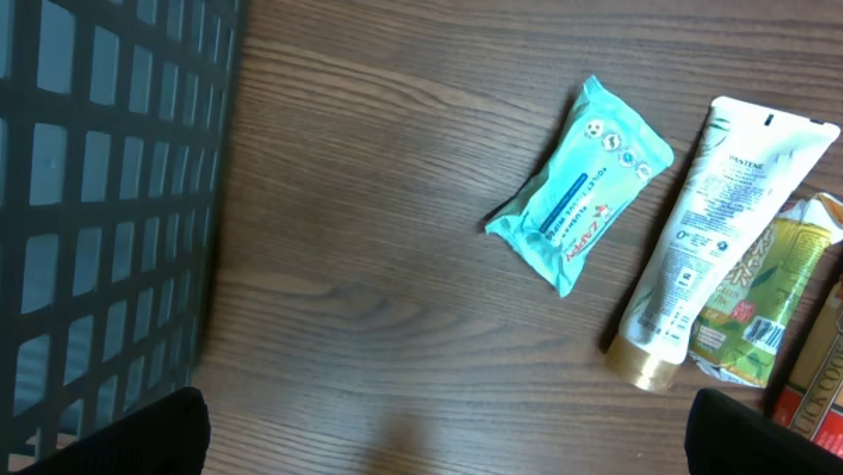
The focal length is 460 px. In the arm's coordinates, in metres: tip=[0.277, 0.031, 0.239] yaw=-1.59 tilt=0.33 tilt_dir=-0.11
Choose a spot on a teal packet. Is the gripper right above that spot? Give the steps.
Teal packet: pixel (581, 185)
Going straight down, the gripper lands at: (429, 255)
Offset right in the picture ≈ 0.101 m
Offset up in the picture ≈ 0.052 m
Picture right, in the arm's axes = (cos(yaw), sin(yaw)) = (cos(-1.59), sin(-1.59)) = (-0.019, -1.000)
Picture up, in the arm's axes = (-sin(yaw), cos(yaw)) = (1.000, -0.019)
Move = offset right * picture right + offset up * picture up = 0.101 * (-0.019, -1.000) + 0.052 * (1.000, -0.019) = (0.050, -0.102) m
Goal = tip + move = (0.277, 0.031) + (0.050, -0.102) = (0.327, -0.071) m
Length of the move = sqrt(0.050^2 + (-0.102)^2) = 0.114 m
Lined up (within 0.02 m)? 0.114 >= 0.02, so no
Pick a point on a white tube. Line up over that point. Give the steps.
White tube: pixel (719, 223)
Going straight down, the gripper lands at: (429, 255)
Offset right in the picture ≈ 0.193 m
Offset up in the picture ≈ 0.028 m
Picture right, in the arm's axes = (cos(yaw), sin(yaw)) = (cos(-1.59), sin(-1.59)) = (-0.019, -1.000)
Picture up, in the arm's axes = (-sin(yaw), cos(yaw)) = (1.000, -0.019)
Move = offset right * picture right + offset up * picture up = 0.193 * (-0.019, -1.000) + 0.028 * (1.000, -0.019) = (0.024, -0.194) m
Goal = tip + move = (0.277, 0.031) + (0.024, -0.194) = (0.301, -0.163) m
Length of the move = sqrt(0.024^2 + (-0.194)^2) = 0.195 m
Lined up before the move (within 0.02 m)? 0.195 >= 0.02, so no
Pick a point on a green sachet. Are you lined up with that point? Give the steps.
Green sachet: pixel (768, 293)
Going straight down, the gripper lands at: (429, 255)
Offset right in the picture ≈ 0.224 m
Offset up in the picture ≈ -0.018 m
Picture right, in the arm's axes = (cos(yaw), sin(yaw)) = (cos(-1.59), sin(-1.59)) = (-0.019, -1.000)
Picture up, in the arm's axes = (-sin(yaw), cos(yaw)) = (1.000, -0.019)
Move = offset right * picture right + offset up * picture up = 0.224 * (-0.019, -1.000) + (-0.018) * (1.000, -0.019) = (-0.022, -0.224) m
Goal = tip + move = (0.277, 0.031) + (-0.022, -0.224) = (0.255, -0.193) m
Length of the move = sqrt((-0.022)^2 + (-0.224)^2) = 0.225 m
Lined up (within 0.02 m)? 0.225 >= 0.02, so no
